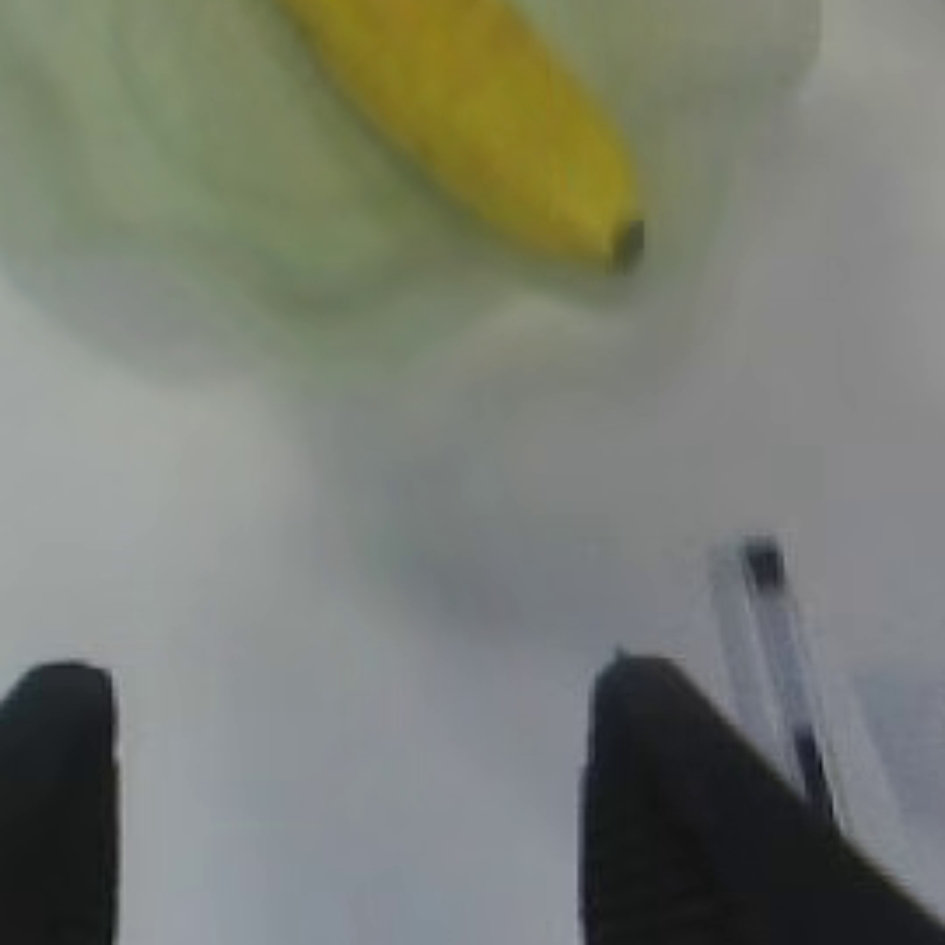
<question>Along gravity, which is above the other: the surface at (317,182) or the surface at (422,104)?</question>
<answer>surface at (422,104)</answer>
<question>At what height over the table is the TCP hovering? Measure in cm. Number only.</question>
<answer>23.5</answer>
